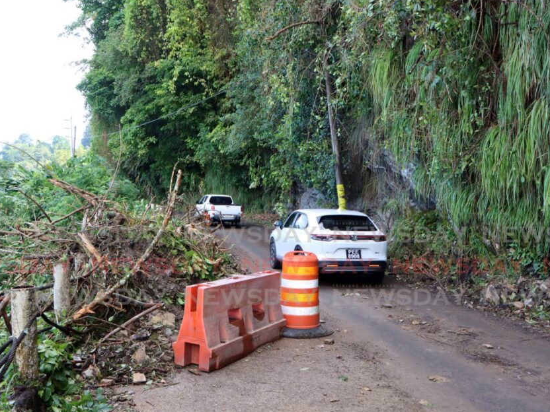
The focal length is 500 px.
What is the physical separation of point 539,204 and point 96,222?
7384 mm

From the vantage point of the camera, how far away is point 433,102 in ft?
33.2

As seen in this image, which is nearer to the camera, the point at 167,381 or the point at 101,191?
the point at 167,381

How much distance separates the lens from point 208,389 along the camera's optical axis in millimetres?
5267

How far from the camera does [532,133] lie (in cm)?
795

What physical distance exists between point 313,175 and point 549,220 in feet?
34.2

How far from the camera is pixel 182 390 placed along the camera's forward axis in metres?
5.27

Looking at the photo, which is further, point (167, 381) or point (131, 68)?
point (131, 68)

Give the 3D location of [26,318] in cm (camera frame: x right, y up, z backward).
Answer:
(-240, -109, -487)

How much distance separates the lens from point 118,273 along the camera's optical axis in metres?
7.28

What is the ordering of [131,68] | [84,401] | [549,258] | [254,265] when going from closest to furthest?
[84,401]
[549,258]
[254,265]
[131,68]

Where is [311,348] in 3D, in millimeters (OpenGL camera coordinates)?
(482, -1912, -6700)

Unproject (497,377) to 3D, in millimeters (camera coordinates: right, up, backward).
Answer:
(2539, -1958, -5710)

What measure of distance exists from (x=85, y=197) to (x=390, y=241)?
26.1ft

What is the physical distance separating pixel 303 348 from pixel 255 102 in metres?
16.4

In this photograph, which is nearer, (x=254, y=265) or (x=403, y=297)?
(x=403, y=297)

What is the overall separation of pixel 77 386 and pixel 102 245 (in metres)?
3.08

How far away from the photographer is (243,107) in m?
22.7

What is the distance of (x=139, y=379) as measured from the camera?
217 inches

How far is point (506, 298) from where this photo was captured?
8899 millimetres

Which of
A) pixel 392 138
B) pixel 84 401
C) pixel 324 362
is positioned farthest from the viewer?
pixel 392 138

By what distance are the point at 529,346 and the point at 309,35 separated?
11.0m

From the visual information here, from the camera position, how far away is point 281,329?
23.5 feet
